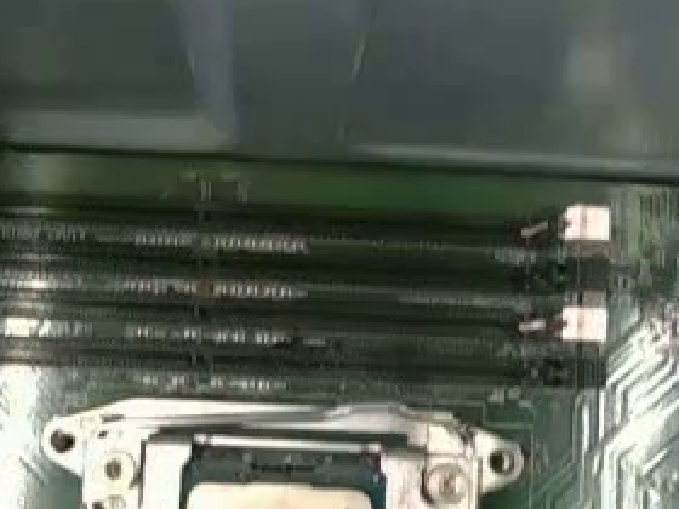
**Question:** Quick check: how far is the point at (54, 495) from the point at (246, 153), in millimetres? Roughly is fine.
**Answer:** 84

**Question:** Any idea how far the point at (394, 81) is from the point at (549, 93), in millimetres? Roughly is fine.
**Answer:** 27

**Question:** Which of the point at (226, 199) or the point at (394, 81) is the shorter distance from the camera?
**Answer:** point at (394, 81)

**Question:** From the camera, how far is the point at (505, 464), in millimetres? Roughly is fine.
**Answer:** 207

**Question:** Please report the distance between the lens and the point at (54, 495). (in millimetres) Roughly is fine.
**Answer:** 198

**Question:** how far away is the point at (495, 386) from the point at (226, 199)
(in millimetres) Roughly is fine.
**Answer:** 71

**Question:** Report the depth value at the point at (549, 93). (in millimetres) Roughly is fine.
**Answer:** 172

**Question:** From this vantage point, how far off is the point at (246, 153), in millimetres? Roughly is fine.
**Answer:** 212

